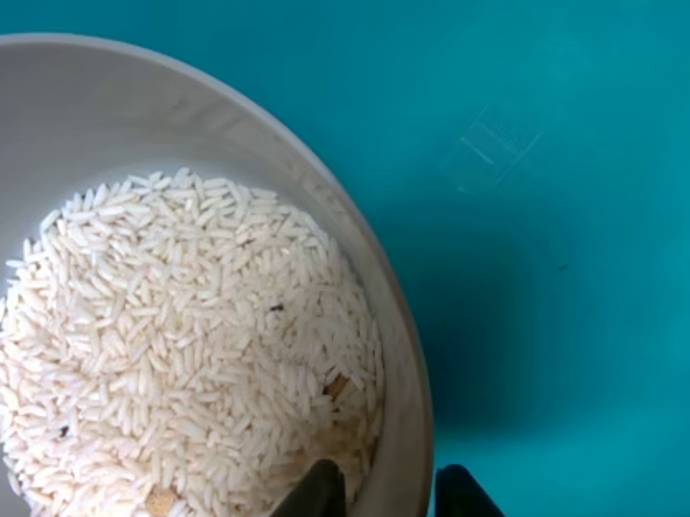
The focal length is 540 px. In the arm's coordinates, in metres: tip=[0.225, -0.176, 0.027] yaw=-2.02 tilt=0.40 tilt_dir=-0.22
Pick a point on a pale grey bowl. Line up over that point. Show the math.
Pale grey bowl: at (14, 118)
Where the gripper would land: (393, 462)
Offset right in the image: about -0.067 m
Offset up in the image: about 0.064 m
Image right, in the arm's axes = (cos(yaw), sin(yaw)) = (cos(-2.02), sin(-2.02)) = (-0.434, -0.901)
Image up, in the arm's axes = (-sin(yaw), cos(yaw)) = (0.901, -0.434)
Move = offset right * image right + offset up * image up = -0.067 * (-0.434, -0.901) + 0.064 * (0.901, -0.434) = (0.087, 0.033) m
New position = tip + move = (0.225, -0.176) + (0.087, 0.033) = (0.312, -0.143) m
Distance to move = sqrt(0.087^2 + 0.033^2) = 0.093 m
Lined up to begin with (within 0.02 m)? 0.093 >= 0.02, so no
